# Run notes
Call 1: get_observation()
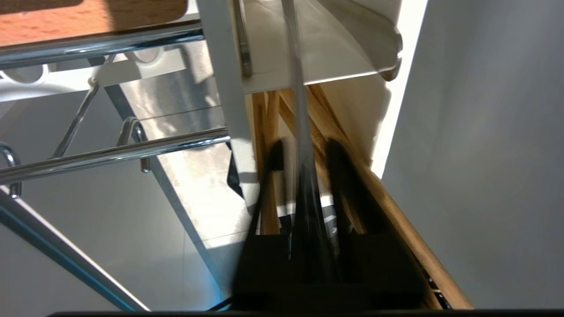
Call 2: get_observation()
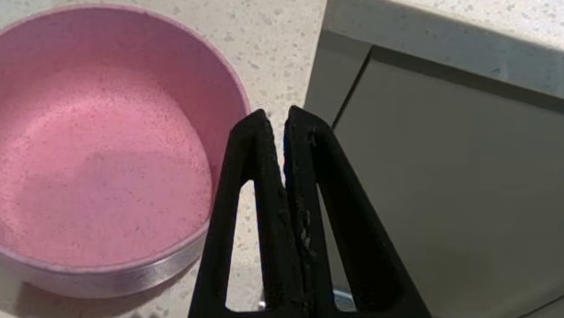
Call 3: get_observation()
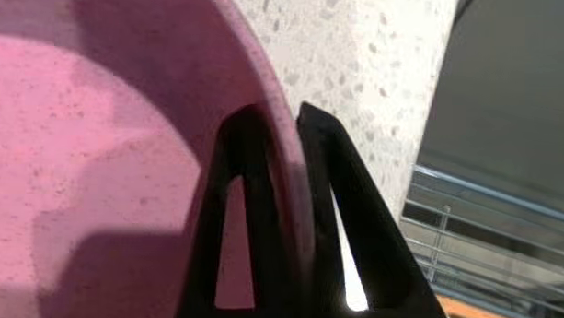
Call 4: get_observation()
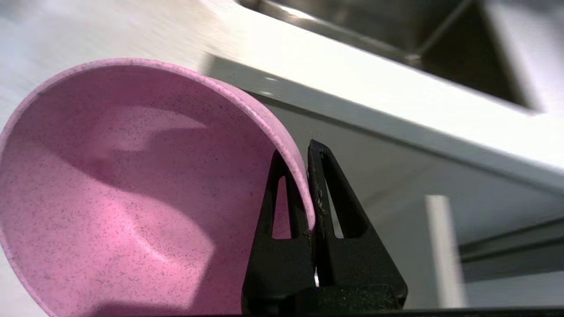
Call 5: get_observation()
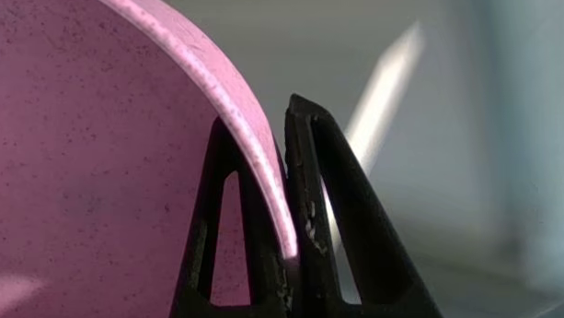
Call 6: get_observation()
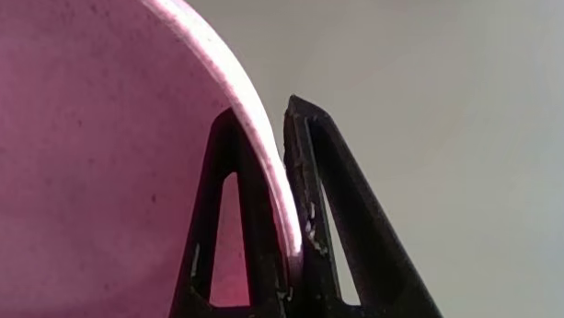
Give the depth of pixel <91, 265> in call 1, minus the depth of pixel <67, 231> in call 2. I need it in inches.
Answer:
8.8 inches
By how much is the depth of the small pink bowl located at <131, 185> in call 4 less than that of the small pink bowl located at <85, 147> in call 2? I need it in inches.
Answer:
4.1 inches
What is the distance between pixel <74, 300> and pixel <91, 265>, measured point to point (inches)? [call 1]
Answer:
2.3 inches
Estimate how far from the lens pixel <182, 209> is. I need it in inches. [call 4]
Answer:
6.8 inches
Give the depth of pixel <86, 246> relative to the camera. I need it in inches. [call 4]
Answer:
5.9 inches
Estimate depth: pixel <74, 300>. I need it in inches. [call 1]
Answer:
16.8 inches
